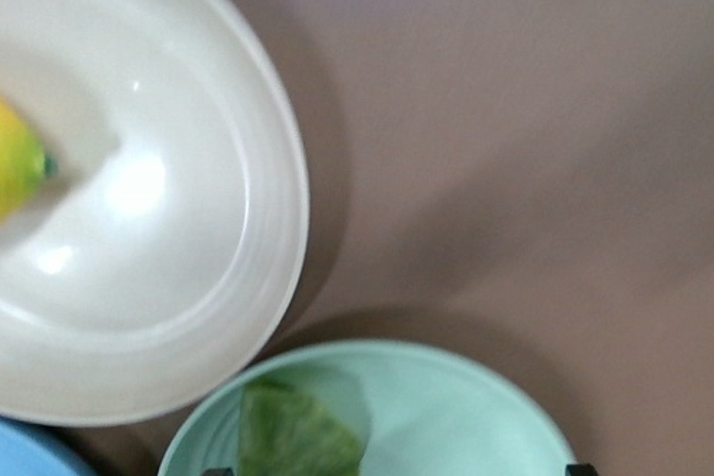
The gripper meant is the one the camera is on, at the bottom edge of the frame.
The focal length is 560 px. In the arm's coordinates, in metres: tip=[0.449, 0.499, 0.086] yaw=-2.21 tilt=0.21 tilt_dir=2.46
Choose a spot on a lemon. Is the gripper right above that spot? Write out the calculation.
Lemon: at (13, 165)
Where the gripper would land: (414, 348)
Offset right in the image ≈ -0.139 m
Offset up in the image ≈ 0.083 m
Image right, in the arm's axes = (cos(yaw), sin(yaw)) = (cos(-2.21), sin(-2.21)) = (-0.597, -0.803)
Image up, in the arm's axes = (-sin(yaw), cos(yaw)) = (0.803, -0.597)
Move = offset right × image right + offset up × image up = -0.139 × (-0.597, -0.803) + 0.083 × (0.803, -0.597) = (0.150, 0.062) m
New position = tip + move = (0.449, 0.499) + (0.150, 0.062) = (0.599, 0.561) m
Length of the move = √(0.150² + 0.062²) = 0.162 m
Lined up (within 0.02 m)? 0.162 ≥ 0.02, so no
